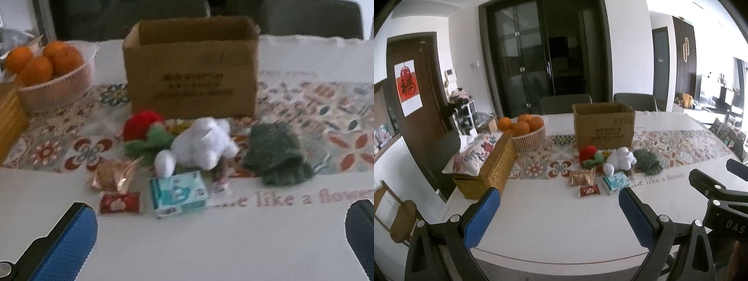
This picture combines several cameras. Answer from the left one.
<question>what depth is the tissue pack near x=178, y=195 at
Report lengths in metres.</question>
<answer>It's roughly 0.390 metres from the lens.</answer>
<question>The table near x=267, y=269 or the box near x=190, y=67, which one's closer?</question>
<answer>The nearer one is the table.</answer>
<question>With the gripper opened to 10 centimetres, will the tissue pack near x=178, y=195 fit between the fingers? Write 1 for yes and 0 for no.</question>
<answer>1</answer>
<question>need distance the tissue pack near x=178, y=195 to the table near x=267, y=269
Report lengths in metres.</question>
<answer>I'd say 0.149 metres.</answer>
